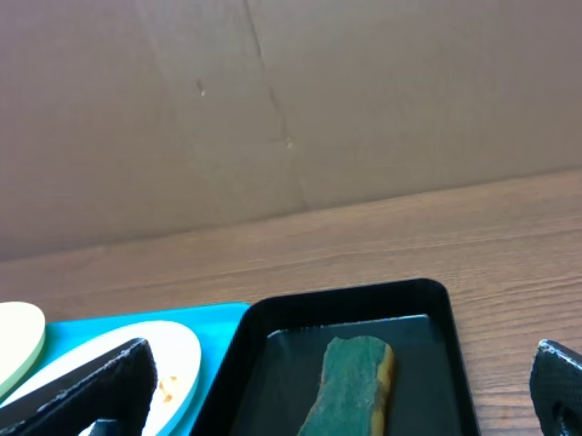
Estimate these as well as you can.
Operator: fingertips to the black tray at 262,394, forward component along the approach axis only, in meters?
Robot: 0.160 meters or so.
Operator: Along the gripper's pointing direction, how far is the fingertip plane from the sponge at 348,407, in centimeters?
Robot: Still 11.5 centimeters.
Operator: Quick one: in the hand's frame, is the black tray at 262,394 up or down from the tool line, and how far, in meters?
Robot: Move 0.195 meters down.
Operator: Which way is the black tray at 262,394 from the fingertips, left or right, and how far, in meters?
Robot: Approximately 0.065 meters left.
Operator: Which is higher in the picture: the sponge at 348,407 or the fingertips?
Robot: The fingertips are higher in the picture.
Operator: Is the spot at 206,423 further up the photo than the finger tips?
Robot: No.
